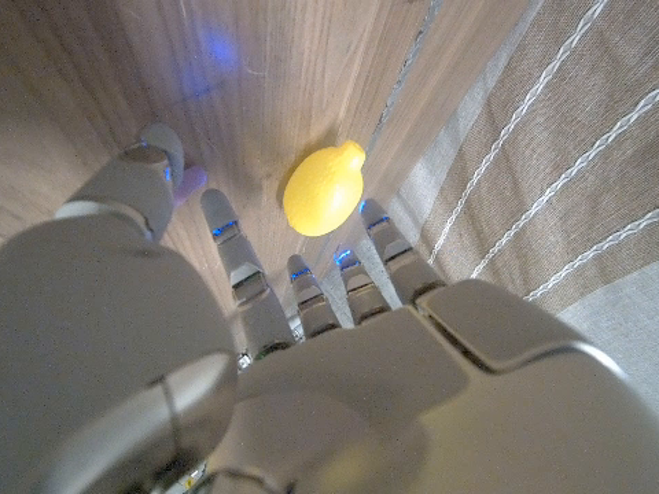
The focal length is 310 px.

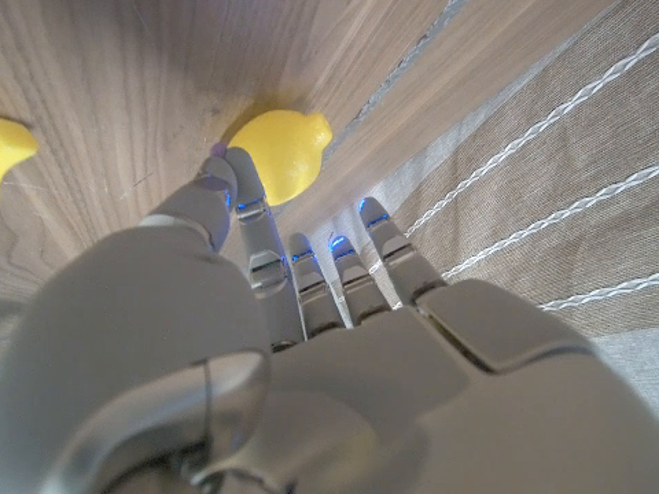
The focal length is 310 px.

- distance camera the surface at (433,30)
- about 8.6 inches
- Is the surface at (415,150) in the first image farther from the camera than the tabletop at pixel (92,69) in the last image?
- yes
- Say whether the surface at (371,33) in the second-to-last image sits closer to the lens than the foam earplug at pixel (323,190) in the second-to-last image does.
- yes
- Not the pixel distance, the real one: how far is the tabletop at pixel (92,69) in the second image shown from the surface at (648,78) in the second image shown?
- about 18.6 inches
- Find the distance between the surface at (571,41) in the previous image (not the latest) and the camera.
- about 15.1 inches
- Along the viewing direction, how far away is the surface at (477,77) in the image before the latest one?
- about 18.4 inches
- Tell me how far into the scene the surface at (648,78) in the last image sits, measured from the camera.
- about 12.8 inches
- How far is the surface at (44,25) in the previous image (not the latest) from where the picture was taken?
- about 3.2 inches
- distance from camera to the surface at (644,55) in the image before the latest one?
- about 13.7 inches
